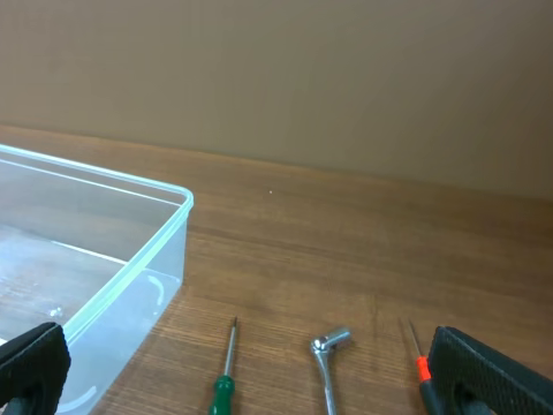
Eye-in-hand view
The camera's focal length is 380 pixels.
<question>What lateral offset do the fingertips have to make up to be aligned with the green-handled screwdriver at <224, 384> in inches? Answer in JSON. Positive means right.</question>
<answer>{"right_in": -0.8}</answer>
<question>Give the lateral move that would center the gripper on the container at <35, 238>. (in inches) Answer in JSON. Use signs: + is right.</question>
<answer>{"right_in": -9.2}</answer>
<question>Looking down the gripper's axis, how far ahead of the tips is the container in inches? Answer in JSON.</question>
<answer>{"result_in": 10.9}</answer>
<question>Tell me how much farther the gripper must advance to line up with the green-handled screwdriver at <224, 384>. (in inches) Answer in JSON.</question>
<answer>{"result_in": 4.6}</answer>
